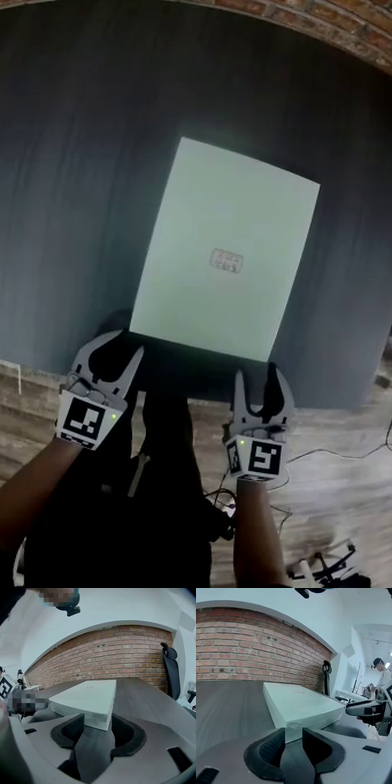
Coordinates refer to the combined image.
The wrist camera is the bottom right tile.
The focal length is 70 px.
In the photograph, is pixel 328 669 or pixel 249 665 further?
pixel 328 669

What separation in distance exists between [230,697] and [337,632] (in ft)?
5.20

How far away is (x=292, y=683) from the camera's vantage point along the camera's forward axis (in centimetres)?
88.3

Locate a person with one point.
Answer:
(383, 675)

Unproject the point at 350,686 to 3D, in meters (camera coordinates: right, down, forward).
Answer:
(1.893, -0.033, 1.987)

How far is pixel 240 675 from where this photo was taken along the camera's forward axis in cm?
54.7

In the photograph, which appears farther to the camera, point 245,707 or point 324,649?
point 324,649

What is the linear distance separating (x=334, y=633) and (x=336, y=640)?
0.421 feet

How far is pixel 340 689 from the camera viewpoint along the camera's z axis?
1.33 meters

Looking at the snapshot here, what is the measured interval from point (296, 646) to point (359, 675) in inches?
91.96

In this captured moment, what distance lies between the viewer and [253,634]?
20.28 inches

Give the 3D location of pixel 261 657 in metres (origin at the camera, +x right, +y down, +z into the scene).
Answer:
(-0.313, -0.279, 0.616)

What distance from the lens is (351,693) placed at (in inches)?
45.49

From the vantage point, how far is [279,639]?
665 millimetres

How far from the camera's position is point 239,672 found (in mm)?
537

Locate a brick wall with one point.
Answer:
[229, 655]

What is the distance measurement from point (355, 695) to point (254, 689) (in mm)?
1496

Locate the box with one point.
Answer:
(299, 702)

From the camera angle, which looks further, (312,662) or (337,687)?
(337,687)

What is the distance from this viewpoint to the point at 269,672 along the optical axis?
696mm
